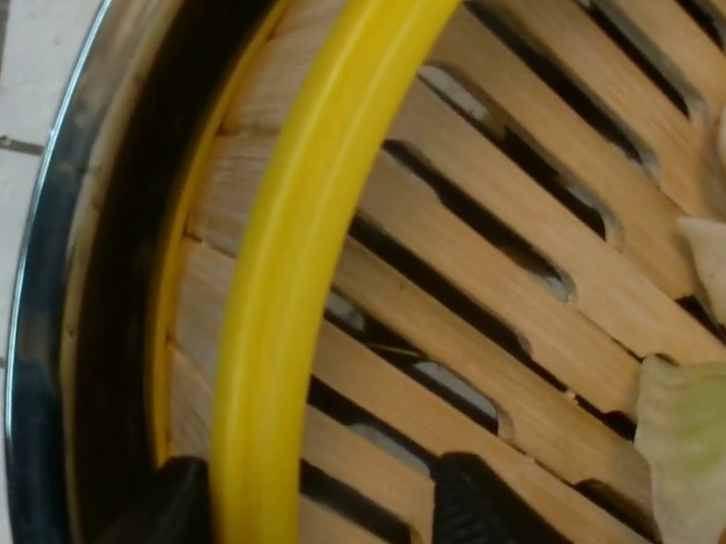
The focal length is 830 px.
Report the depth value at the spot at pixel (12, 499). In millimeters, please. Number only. 119
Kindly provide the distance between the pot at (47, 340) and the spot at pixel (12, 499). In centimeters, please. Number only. 2.5
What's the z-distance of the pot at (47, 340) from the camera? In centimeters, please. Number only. 11.7
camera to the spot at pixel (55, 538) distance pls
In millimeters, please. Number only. 120
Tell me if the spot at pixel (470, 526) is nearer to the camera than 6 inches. Yes
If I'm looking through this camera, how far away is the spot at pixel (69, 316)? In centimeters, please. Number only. 11.8
